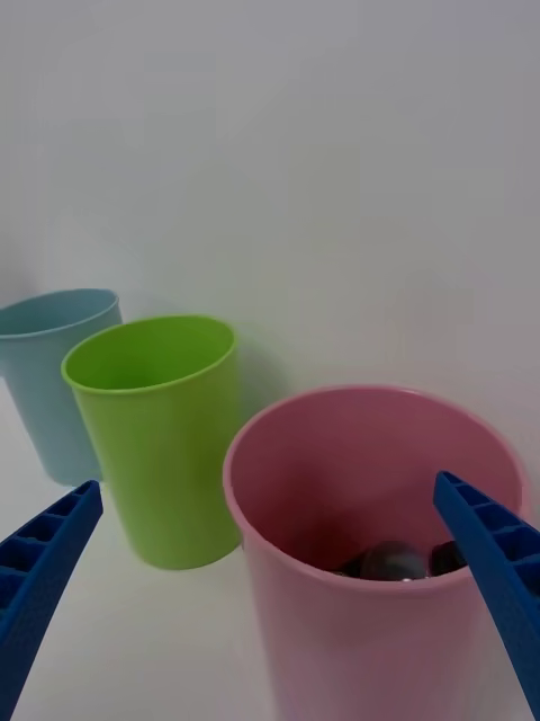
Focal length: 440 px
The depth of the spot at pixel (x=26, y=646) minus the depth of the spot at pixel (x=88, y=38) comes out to -15.3 in.
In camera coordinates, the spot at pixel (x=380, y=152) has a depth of 12.6 in.
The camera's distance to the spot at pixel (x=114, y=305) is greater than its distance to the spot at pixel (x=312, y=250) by 5.6 in.
